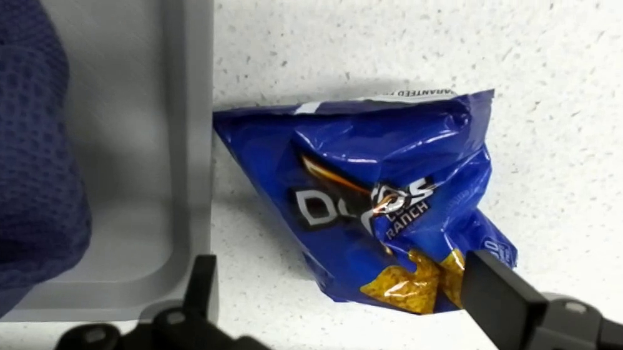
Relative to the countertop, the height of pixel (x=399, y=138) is 0.05m.
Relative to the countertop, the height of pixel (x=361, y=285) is 0.05m.
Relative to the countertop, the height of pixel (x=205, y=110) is 0.02m.
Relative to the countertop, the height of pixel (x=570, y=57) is 0.00m.
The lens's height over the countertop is 0.20m.
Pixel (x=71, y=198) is 0.07m above the countertop.
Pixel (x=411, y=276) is 0.05m above the countertop.
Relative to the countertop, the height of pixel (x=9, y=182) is 0.07m.
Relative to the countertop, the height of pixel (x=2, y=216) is 0.06m.
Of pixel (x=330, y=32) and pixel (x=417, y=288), pixel (x=330, y=32) is lower.
